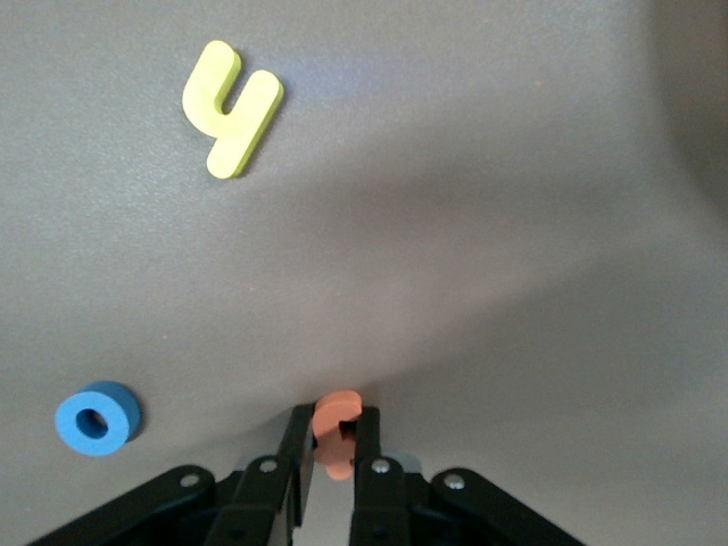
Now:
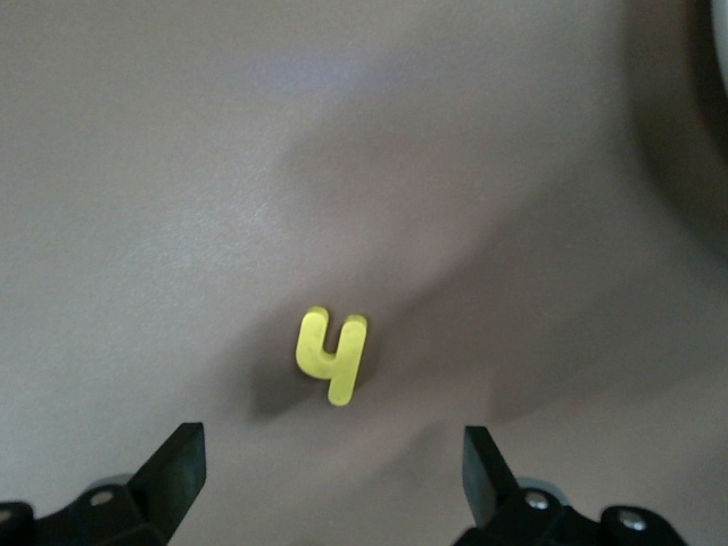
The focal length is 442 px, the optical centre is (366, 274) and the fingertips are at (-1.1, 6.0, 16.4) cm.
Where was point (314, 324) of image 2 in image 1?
[218, 60]
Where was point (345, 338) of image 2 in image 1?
[248, 92]
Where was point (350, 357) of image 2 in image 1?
[248, 120]
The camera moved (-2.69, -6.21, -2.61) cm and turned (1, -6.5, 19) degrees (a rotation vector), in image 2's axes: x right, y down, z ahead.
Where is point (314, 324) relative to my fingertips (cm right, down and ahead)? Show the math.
Match in image 1: (218, 60)
Lens distortion: small
Corrected for the turn = (218, 60) rotated by (-1, 6.5, -19) degrees = (215, 126)
Shift in y = 126 − 324 = -198 px
Pixels from centre = 126 − 274 = -148 px
Depth = (focal length × move down − pixels from centre × move ahead) / shift = (442 × (-6.21) − (-148) × (-2.61)) / (-198) = (-2744.82 − 386.28) / (-198) = -3131.1 / (-198) = 15.8 cm
Right of the camera = (x − centre x) × depth / focal length = (314 − 366) × 15.8 / 442 = -1.9 cm
Down from the camera = (y − centre y) × depth / focal length = (324 − 274) × 15.8 / 442 = 1.8 cm
Offset = (right, down, depth) − fingertips = (-1.9, 1.8, 15.8) − (-1.1, 6.0, 16.4) = (-0.8, -4.2, -0.6) cm
Between the fingers? no
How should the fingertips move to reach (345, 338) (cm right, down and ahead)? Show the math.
Match in image 1: (248, 92)
Lens distortion: small
Corrected for the turn = (248, 92) rotated by (-1, 6.5, -19) degrees = (251, 145)
Shift in y = 145 − 338 = -193 px
Pixels from centre = 145 − 274 = -129 px
Depth = (focal length × move down − pixels from centre × move ahead) / shift = (442 × (-6.21) − (-129) × (-2.61)) / (-193) = (-2744.82 − 336.69) / (-193) = -3081.51 / (-193) = 16.0 cm
Right of the camera = (x − centre x) × depth / focal length = (345 − 366) × 16.0 / 442 = -0.8 cm
Down from the camera = (y − centre y) × depth / focal length = (338 − 274) × 16.0 / 442 = 2.3 cm
Offset = (right, down, depth) − fingertips = (-0.8, 2.3, 16.0) − (-1.1, 6.0, 16.4) = (0.3, -3.7, -0.4) cm
Between the fingers? no
